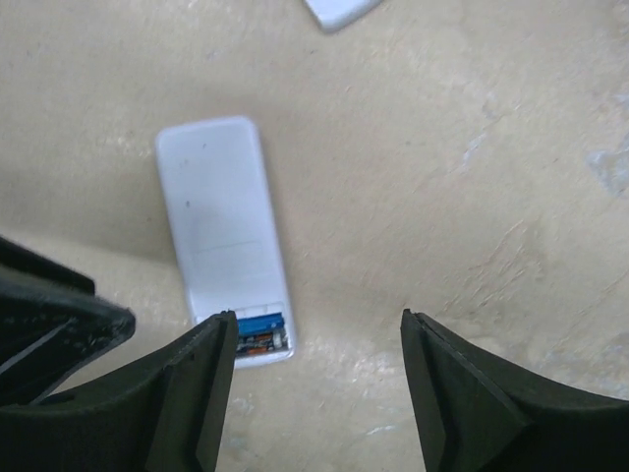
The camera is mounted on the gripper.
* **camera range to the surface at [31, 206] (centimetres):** 23.8
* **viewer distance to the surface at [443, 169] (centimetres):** 23.8
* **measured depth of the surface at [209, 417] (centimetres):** 12.6
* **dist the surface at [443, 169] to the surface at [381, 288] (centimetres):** 7.5
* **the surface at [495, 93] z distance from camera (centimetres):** 23.4
